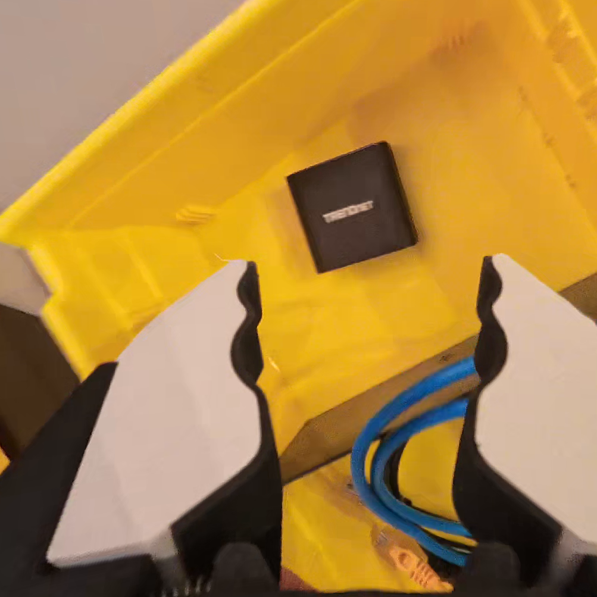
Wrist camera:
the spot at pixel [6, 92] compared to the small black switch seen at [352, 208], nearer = The small black switch seen at [352, 208].
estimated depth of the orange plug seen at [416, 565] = 24.5 centimeters.
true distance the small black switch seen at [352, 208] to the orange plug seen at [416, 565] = 18.8 centimeters.
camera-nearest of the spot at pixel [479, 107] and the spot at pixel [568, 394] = The spot at pixel [568, 394].
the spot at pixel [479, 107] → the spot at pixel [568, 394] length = 18.3 centimeters.
